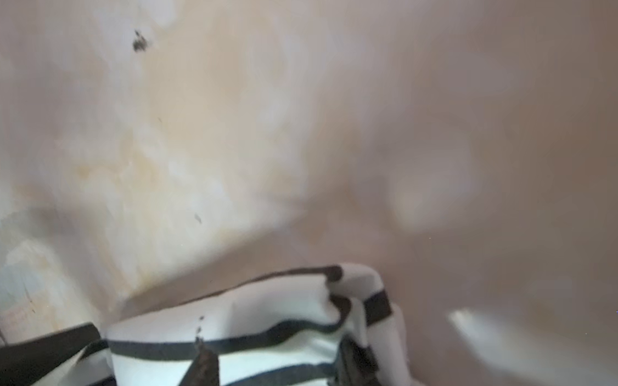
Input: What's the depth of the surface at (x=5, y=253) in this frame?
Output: Around 0.312 m
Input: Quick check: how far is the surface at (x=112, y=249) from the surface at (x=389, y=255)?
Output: Around 0.149 m
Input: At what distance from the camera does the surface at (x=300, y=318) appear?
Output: Around 0.096 m
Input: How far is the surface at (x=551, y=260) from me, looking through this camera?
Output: Around 0.074 m
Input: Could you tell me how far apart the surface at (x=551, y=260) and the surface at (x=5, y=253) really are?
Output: Around 0.397 m
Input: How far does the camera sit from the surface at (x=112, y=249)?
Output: Around 0.182 m
